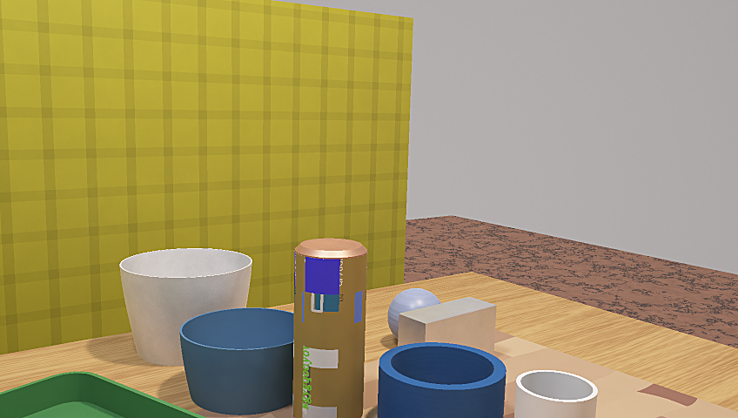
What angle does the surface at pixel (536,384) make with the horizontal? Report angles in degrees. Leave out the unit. 90
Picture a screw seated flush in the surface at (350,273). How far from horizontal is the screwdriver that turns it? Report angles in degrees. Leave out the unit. 0
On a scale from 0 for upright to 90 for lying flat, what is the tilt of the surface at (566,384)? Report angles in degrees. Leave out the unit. 0
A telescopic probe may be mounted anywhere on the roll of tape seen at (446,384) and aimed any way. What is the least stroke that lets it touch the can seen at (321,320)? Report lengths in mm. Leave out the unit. 11
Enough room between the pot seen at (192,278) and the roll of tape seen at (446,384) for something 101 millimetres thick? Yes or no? yes
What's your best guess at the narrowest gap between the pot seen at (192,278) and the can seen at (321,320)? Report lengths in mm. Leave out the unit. 114
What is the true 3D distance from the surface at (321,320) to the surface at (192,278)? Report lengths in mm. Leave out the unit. 162
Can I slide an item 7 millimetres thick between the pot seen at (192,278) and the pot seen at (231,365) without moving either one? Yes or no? yes
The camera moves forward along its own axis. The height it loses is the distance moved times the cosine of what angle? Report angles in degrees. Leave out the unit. 81
